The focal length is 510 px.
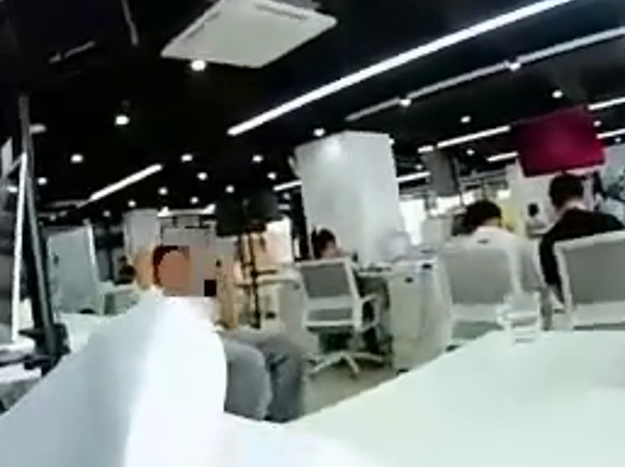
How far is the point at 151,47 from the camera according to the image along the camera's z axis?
3625 millimetres

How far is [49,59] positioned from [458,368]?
78.4 centimetres

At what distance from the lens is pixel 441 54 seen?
4699 millimetres

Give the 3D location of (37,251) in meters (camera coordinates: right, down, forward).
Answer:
(-0.407, 0.025, 0.687)

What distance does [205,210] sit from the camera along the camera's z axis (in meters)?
5.061

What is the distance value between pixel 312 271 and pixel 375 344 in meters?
0.772

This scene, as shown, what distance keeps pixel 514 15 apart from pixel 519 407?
3952 mm

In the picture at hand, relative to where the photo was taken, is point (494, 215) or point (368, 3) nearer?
point (494, 215)

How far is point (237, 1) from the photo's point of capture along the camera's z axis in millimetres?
2837

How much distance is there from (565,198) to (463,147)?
397.5cm

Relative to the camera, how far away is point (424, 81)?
17.221 ft

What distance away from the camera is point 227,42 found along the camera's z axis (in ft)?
10.996

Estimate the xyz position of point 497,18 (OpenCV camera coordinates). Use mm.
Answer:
(1657, -1712, 3813)

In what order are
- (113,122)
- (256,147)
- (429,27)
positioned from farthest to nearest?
(256,147), (113,122), (429,27)

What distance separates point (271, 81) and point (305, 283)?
2.041m

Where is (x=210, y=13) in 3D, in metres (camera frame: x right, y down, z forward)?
(-0.543, -1.353, 2.912)

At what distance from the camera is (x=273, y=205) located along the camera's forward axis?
5.313 meters

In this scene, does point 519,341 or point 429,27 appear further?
point 429,27

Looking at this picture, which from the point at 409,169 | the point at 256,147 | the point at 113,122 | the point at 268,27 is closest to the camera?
the point at 268,27

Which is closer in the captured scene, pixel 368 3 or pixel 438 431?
pixel 438 431

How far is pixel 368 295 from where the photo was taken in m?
3.874

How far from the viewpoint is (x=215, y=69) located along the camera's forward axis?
4275 mm

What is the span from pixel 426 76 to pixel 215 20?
2790mm
